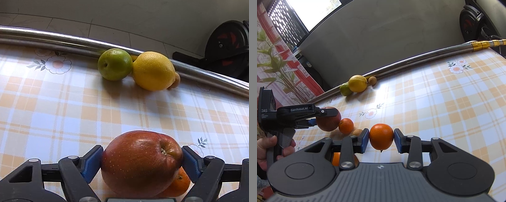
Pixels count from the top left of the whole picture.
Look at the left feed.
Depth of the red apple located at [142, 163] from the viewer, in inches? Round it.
Its depth is about 4 in.

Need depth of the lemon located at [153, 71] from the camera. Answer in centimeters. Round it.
It's about 24 cm away.

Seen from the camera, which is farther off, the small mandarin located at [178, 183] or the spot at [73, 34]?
That's the spot at [73, 34].

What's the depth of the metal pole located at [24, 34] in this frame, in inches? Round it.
Around 9 in.

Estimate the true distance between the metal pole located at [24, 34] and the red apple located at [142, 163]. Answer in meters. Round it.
Around 0.25 m.

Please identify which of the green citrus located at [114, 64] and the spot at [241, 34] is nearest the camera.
The green citrus located at [114, 64] is in front.

